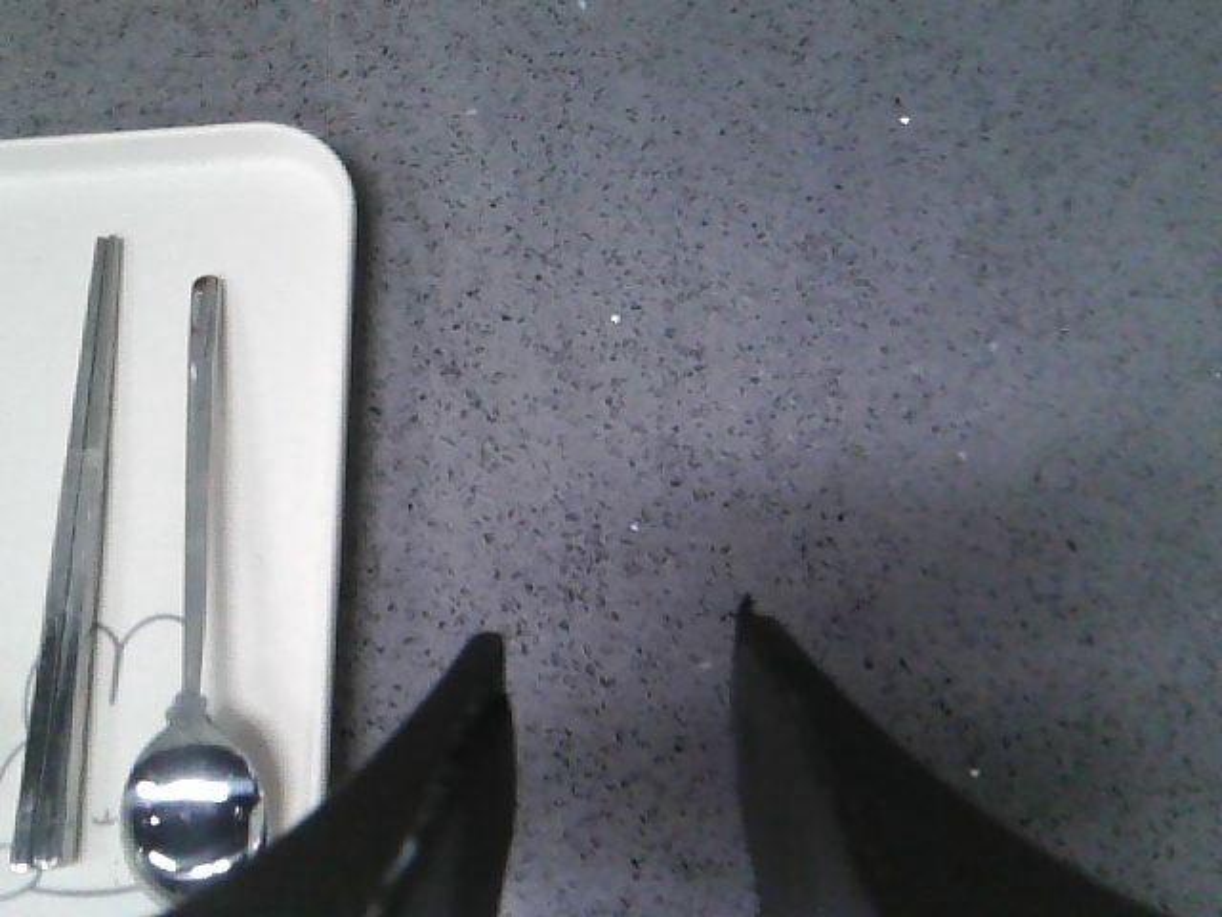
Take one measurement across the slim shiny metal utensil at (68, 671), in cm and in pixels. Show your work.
Real size ~ 15.8 cm
Opposite edges: (41, 867), (118, 317)
Size in pixels = sqrt((118 - 41)**2 + (867 - 317)**2) = 555 px
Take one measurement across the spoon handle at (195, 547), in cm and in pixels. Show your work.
Real size ~ 12.8 cm
Opposite edges: (189, 696), (207, 278)
Size in pixels = sqrt((207 - 189)**2 + (696 - 278)**2) = 418 px
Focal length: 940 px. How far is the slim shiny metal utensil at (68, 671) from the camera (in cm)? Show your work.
Distance from the camera = focal length * real size / size in pixels = 940 * 15.8 / 555 = 26.8 cm
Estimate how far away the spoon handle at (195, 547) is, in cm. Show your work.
Distance from the camera = focal length * real size / size in pixels = 940 * 12.8 / 418 = 28.8 cm
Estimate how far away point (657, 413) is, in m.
0.28
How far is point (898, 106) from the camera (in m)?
0.32
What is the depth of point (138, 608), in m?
0.27
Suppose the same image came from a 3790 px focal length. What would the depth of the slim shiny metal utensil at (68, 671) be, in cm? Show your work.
Distance from the camera = focal length * real size / size in pixels = 3790 * 15.8 / 555 = 107.9 cm
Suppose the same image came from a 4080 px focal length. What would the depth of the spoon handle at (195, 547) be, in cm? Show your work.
Distance from the camera = focal length * real size / size in pixels = 4080 * 12.8 / 418 = 124.9 cm
